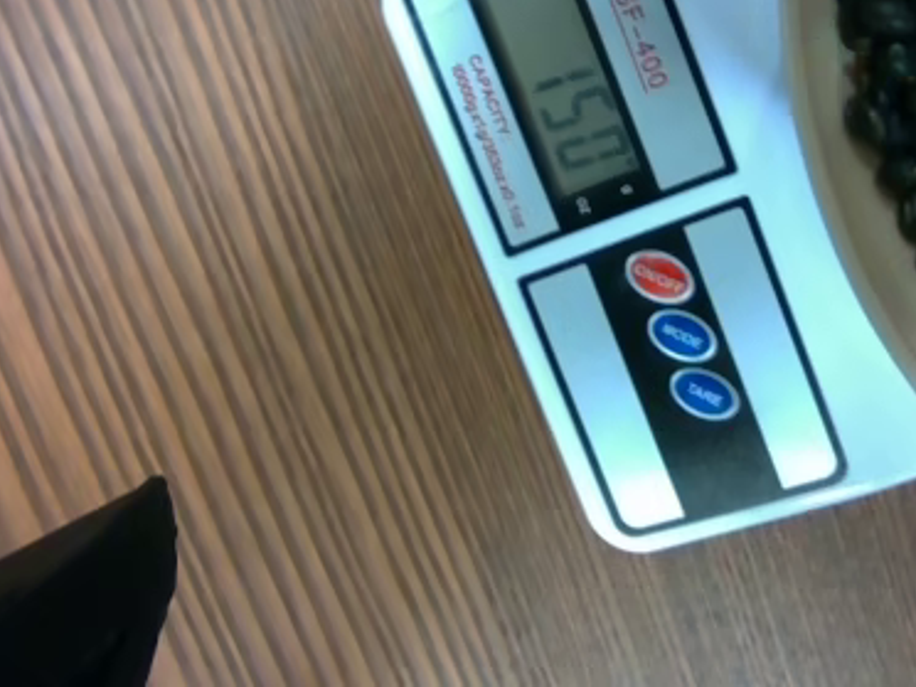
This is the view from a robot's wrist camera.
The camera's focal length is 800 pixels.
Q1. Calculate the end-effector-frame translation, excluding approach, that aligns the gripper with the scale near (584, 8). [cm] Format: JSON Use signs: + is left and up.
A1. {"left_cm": -0.4, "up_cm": 4.6}

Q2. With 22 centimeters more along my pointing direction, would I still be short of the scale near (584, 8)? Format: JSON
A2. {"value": false}

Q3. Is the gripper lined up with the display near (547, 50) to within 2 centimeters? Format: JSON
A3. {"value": false}

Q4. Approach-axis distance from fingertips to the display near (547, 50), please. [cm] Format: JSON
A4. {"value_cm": 10.4}

